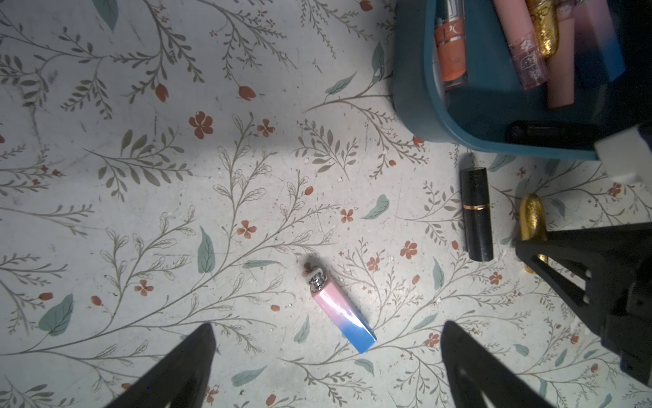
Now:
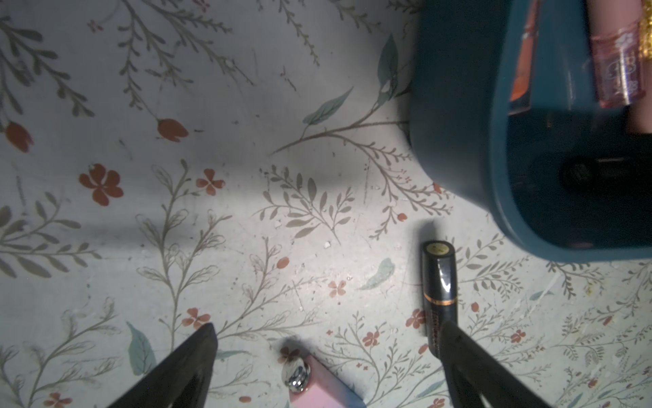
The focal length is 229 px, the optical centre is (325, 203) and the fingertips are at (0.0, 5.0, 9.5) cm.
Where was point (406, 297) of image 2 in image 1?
[399, 229]
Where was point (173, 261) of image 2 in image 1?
[236, 182]
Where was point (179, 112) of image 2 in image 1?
[252, 82]
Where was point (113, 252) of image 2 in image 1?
[200, 171]
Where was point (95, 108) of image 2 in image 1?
[206, 78]
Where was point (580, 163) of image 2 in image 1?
[515, 125]
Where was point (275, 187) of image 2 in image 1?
[306, 134]
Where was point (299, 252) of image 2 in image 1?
[320, 183]
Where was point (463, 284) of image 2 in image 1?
[443, 222]
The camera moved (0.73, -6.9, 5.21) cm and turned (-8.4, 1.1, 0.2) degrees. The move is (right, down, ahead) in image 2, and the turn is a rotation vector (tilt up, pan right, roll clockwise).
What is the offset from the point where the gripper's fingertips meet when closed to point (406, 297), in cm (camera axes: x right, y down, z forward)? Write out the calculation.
Same point in image 1: (399, 229)
Lens distortion: small
With the camera's turn undone = (399, 229) rotated by (8.4, -1.1, -0.2) degrees = (394, 195)
Shift in y = 195 - 297 = -102 px
Pixels from centre = 195 - 203 = -8 px
Depth = (focal length * move down - pixels from centre * move ahead) / shift = (229 * (-6.9) - (-8) * 5.21) / (-102) = (-1580.1 - (-41.68)) / (-102) = -1538.42 / (-102) = 15.1 cm
Right of the camera ≈ 5.4 cm
Down from the camera ≈ 5.8 cm
Offset = (right, down, depth) - fingertips = (5.4, 5.8, 15.1) - (0.0, 5.0, 9.5) = (5.4, 0.8, 5.6) cm
Between the fingers? no
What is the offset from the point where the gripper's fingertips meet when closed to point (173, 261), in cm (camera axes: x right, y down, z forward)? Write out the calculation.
Same point in image 1: (236, 182)
Lens distortion: small
With the camera's turn undone = (236, 182) rotated by (8.4, -1.1, -0.2) degrees = (228, 147)
Shift in y = 147 - 261 = -114 px
Pixels from centre = 147 - 203 = -56 px
Depth = (focal length * move down - pixels from centre * move ahead) / shift = (229 * (-6.9) - (-56) * 5.21) / (-114) = (-1580.1 - (-291.76)) / (-114) = -1288.34 / (-114) = 11.3 cm
Right of the camera ≈ -7.6 cm
Down from the camera ≈ 2.7 cm
Offset = (right, down, depth) - fingertips = (-7.6, 2.7, 11.3) - (0.0, 5.0, 9.5) = (-7.6, -2.3, 1.8) cm
Between the fingers? no
